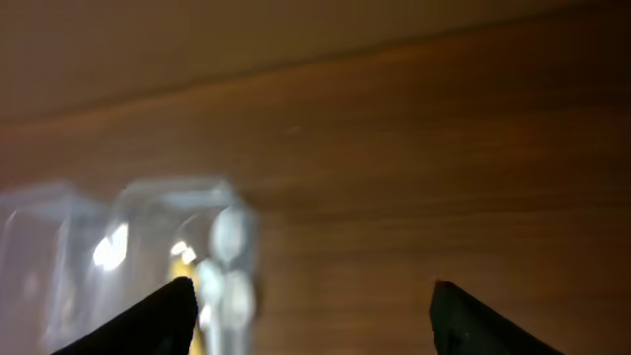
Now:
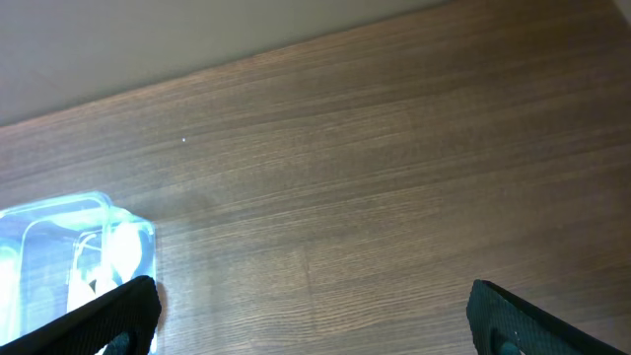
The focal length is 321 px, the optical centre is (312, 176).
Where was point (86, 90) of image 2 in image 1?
[199, 73]
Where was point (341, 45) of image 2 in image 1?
[466, 49]
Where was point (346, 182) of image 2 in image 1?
[465, 197]
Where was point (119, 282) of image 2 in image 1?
[219, 267]
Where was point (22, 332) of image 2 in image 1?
[126, 299]
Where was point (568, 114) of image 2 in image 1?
out of view
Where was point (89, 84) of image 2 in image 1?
[203, 67]
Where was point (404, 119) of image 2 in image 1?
[537, 136]
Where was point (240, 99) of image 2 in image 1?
[352, 96]
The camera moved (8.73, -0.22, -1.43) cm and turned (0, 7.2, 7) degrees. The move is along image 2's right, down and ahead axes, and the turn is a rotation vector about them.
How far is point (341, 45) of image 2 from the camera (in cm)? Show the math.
In image 1: (466, 49)
Lens distortion: small
With the camera's turn undone = (466, 49) rotated by (0, -7.2, -7) degrees = (404, 40)
Shift in x = 404 - 341 = 63 px
Pixels from centre = 404 - 312 = 92 px
Depth = (focal length * move right - pixels from centre * move ahead) / shift = (321 * 8.73 - 92 * (-1.43)) / 63 = (2802.33 - (-131.56)) / 63 = 2933.89 / 63 = 46.6 cm
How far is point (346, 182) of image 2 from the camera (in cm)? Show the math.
In image 1: (465, 197)
Lens distortion: small
With the camera's turn undone = (465, 197) rotated by (0, -7.2, -7) degrees = (419, 180)
Shift in x = 419 - 346 = 73 px
Pixels from centre = 419 - 312 = 107 px
Depth = (focal length * move right - pixels from centre * move ahead) / shift = (321 * 8.73 - 107 * (-1.43)) / 73 = (2802.33 - (-153.01)) / 73 = 2955.34 / 73 = 40.5 cm
